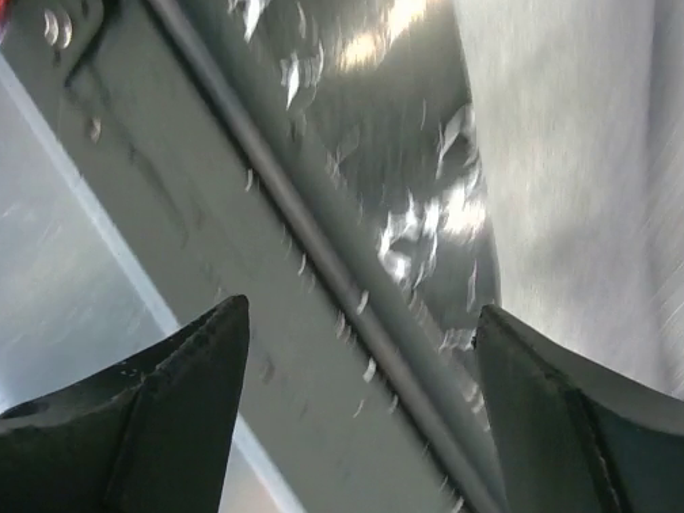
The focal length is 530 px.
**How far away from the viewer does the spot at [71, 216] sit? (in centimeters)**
Close to 35.6 centimeters.

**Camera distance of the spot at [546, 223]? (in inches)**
Somewhere near 7.7 inches.

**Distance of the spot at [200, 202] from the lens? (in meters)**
It's 0.286 meters away.

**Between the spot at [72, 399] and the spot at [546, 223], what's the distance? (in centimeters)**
~16.6 centimeters

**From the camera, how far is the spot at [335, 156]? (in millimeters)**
It's roughly 234 millimeters from the lens.

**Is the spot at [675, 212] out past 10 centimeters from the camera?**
yep

